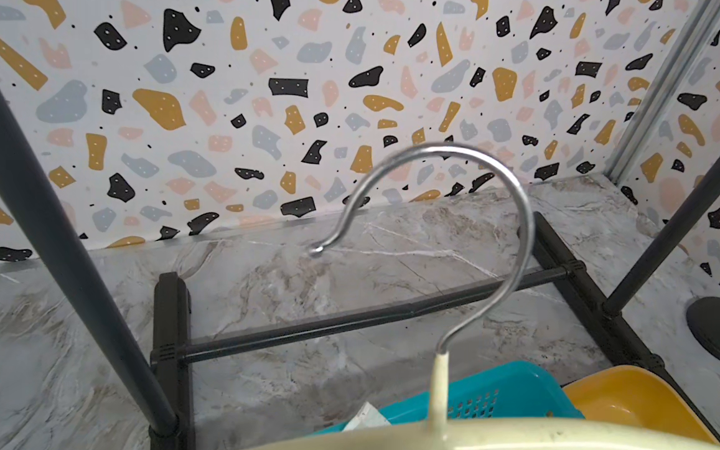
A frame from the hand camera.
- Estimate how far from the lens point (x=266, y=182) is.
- 627 mm.
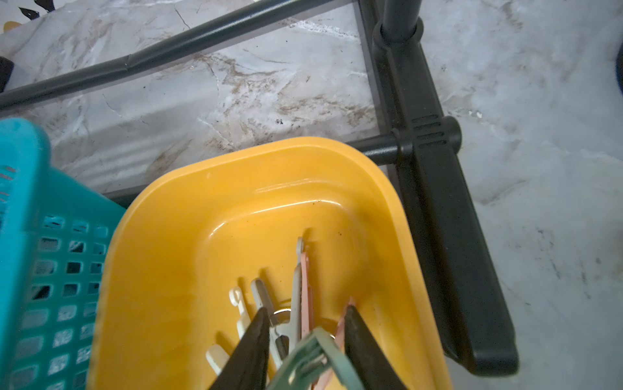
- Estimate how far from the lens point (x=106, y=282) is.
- 118 mm.
